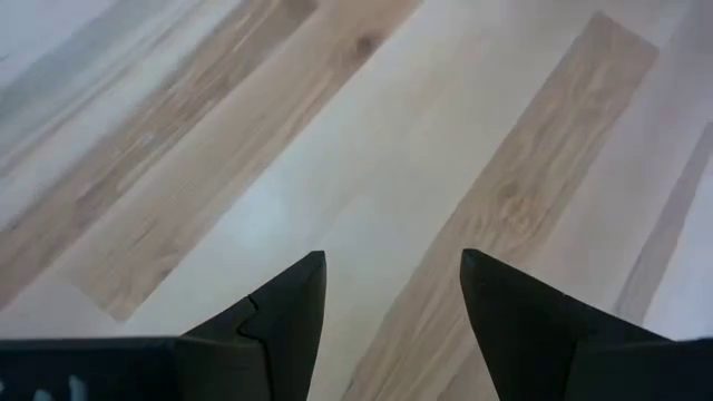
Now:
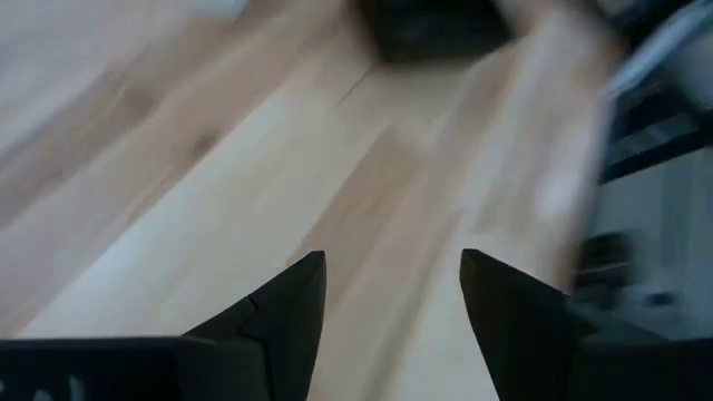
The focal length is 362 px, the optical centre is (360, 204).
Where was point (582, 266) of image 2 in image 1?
out of view
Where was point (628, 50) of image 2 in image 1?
out of view
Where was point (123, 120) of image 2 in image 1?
[281, 25]
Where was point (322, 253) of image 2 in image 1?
on the gripper
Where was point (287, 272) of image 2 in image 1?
on the gripper
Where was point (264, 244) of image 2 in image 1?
[442, 162]
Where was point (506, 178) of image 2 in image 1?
out of view
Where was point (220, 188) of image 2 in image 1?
[386, 95]
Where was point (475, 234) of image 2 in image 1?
out of view
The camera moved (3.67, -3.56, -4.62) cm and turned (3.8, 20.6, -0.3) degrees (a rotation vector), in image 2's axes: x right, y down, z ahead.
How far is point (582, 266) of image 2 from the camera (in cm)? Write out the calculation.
Same point in image 1: out of view, so can't triangulate
Estimated depth: about 34.9 cm
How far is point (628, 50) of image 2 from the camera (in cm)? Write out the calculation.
Same point in image 1: out of view, so can't triangulate
Estimated depth: about 55.9 cm
